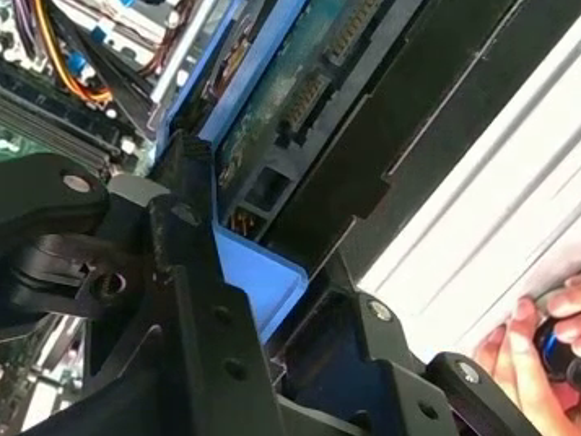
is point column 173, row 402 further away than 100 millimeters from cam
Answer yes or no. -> no
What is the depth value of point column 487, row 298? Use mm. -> 491 millimeters
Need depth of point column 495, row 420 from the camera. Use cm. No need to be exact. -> 12 centimeters
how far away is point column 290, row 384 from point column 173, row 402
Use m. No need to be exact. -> 0.06 meters
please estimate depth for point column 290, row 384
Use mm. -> 131 millimeters
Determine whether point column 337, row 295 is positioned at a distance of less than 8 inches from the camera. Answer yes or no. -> yes
